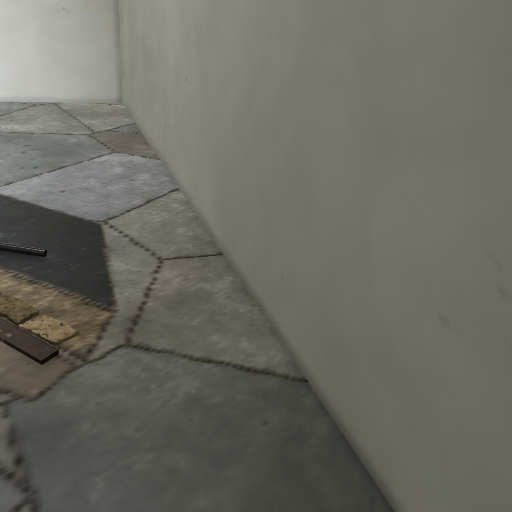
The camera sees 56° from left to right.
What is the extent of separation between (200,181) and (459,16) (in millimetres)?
1153

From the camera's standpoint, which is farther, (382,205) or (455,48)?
(382,205)

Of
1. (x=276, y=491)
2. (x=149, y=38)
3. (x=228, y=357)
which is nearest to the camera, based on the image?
(x=276, y=491)

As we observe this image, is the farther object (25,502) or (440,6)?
(25,502)

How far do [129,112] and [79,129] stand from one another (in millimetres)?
476

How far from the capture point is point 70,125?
2.589m

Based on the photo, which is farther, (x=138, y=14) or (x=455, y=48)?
(x=138, y=14)

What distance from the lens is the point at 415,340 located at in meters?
0.679

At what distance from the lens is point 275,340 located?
112.4cm

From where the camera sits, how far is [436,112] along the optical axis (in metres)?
0.599

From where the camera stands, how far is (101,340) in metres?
1.066

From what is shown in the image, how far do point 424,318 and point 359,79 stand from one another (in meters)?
0.375

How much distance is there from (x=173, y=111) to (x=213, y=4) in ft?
1.990

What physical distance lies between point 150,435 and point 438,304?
54.7 cm

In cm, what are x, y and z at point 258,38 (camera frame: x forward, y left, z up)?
(107.1, -0.6, 48.7)

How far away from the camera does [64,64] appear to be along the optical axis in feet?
9.660

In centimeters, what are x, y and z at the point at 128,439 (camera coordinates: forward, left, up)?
(84.1, 22.4, -32.2)

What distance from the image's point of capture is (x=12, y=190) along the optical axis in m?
1.749

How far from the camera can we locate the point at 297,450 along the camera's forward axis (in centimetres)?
85.4

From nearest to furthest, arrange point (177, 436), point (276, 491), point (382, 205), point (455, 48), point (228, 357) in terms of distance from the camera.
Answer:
point (455, 48), point (382, 205), point (276, 491), point (177, 436), point (228, 357)

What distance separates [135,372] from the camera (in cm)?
98.8

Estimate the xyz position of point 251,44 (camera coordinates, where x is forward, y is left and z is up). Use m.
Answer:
(1.110, 0.010, 0.490)

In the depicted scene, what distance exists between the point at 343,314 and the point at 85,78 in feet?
9.126
